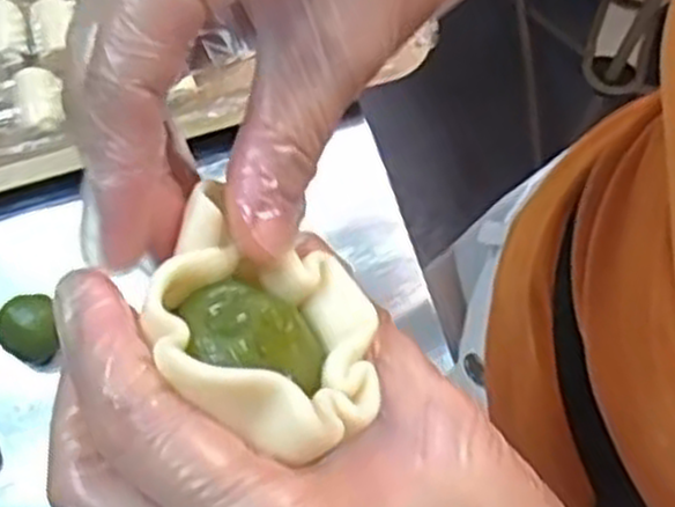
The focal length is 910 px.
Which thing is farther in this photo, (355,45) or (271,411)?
(355,45)

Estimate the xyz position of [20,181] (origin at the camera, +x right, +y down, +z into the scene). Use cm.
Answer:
(-19.9, -4.5, 56.6)

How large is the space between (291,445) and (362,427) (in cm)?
1.8

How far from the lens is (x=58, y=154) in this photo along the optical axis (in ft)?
1.882

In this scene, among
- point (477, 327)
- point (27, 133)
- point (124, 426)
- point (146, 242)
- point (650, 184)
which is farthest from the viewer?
point (27, 133)

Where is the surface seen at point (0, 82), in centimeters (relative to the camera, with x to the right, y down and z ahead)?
(-22.2, -11.2, 59.3)

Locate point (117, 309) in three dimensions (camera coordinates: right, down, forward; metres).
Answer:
(-0.044, 0.011, 0.181)

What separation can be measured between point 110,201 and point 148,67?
29 mm

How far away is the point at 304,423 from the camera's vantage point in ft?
0.572

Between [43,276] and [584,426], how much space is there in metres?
0.800

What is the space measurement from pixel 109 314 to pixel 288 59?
0.215 ft

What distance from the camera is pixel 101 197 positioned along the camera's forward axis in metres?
0.184

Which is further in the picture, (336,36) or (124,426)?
(336,36)

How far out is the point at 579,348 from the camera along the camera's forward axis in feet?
1.226

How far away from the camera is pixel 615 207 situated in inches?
14.18

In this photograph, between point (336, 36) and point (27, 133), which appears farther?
point (27, 133)

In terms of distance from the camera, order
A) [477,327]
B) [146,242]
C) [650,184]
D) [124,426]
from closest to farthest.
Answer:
[124,426]
[146,242]
[650,184]
[477,327]

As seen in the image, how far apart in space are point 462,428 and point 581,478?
20.7cm

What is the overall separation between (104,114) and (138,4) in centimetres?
2.2

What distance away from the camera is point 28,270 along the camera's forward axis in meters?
1.037

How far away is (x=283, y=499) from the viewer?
167 millimetres

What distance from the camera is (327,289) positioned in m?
0.206

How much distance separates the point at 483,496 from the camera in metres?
0.191
